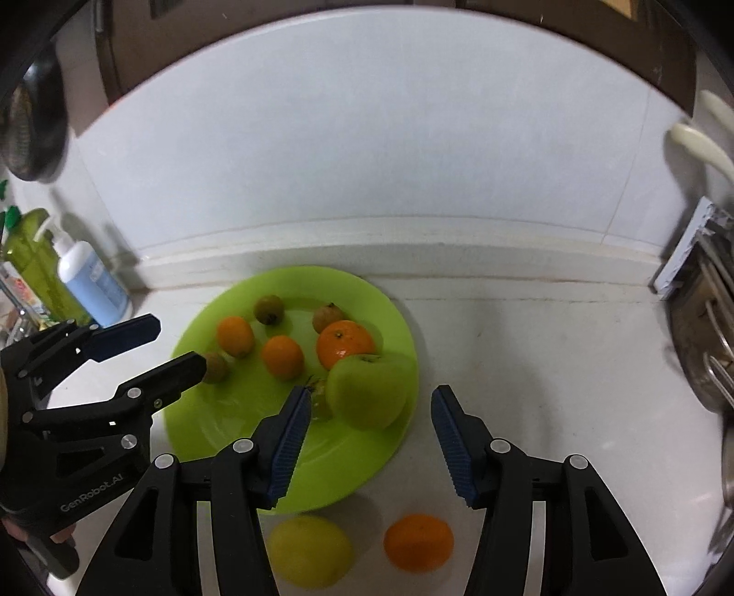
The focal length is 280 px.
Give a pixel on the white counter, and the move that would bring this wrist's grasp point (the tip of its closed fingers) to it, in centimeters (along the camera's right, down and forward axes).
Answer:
(528, 344), offset (13.9, -1.0, 9.4)

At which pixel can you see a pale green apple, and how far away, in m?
(367,394), 0.150 m

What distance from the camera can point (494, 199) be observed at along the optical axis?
21.9cm

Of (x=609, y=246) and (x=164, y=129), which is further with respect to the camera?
(x=609, y=246)

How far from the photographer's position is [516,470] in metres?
0.063

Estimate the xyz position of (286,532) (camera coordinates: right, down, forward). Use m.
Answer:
(-0.047, 0.120, 0.118)

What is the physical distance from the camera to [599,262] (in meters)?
0.238

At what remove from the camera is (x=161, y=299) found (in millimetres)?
298

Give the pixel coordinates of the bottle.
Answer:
[94, 284]

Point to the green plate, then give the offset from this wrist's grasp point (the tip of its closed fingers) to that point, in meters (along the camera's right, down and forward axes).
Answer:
(220, 422), offset (-0.122, 0.050, 0.064)

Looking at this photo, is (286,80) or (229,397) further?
(229,397)

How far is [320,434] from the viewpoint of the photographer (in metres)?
0.186

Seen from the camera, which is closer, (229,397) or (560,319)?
(229,397)

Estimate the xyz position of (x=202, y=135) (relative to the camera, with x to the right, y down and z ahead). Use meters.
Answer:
(-0.144, -0.154, 0.173)

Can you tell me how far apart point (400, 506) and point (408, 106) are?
0.914ft

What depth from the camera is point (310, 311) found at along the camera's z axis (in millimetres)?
254

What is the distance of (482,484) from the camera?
0.065 metres

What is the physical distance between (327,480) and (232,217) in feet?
0.813

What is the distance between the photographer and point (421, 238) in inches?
9.78

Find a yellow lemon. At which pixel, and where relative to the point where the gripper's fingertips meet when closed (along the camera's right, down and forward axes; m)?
(310, 550), offset (-0.033, 0.087, -0.022)

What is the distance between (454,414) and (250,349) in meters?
0.187

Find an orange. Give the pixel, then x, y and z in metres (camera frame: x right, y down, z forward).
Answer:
(419, 542), at (0.026, 0.121, 0.113)

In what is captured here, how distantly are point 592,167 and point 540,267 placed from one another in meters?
0.122
